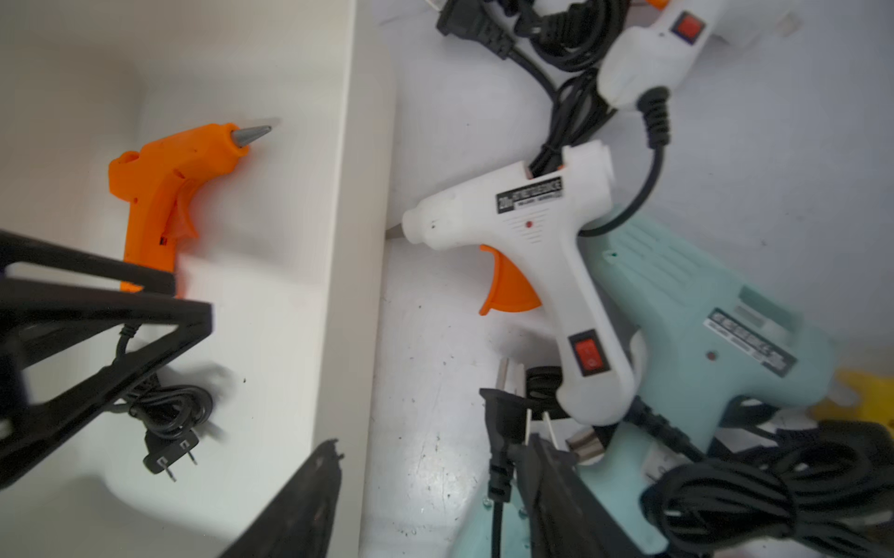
Question: Which side of the black plug at [165, 450], left or right, should a spoon go if it must sit between the black plug at [165, 450] and the white glue gun at [510, 212] in the picture?
Answer: right

Question: Approaching the white glue gun at [510, 212] to sweep it over to the black plug at [165, 450]: come at it from the right or left, in camera terms?
Answer: right

Question: Scanning the photo from top to bottom, do you reach the orange trigger at [510, 297] after the black plug at [165, 450]?
Answer: no

